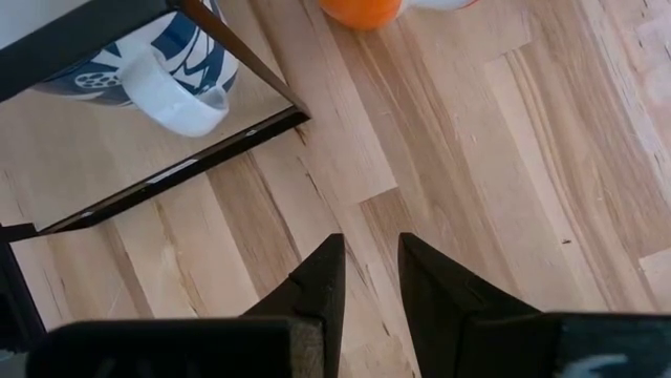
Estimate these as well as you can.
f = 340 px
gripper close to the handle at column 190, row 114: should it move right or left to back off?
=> Right.
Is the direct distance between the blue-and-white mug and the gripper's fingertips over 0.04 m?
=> Yes.
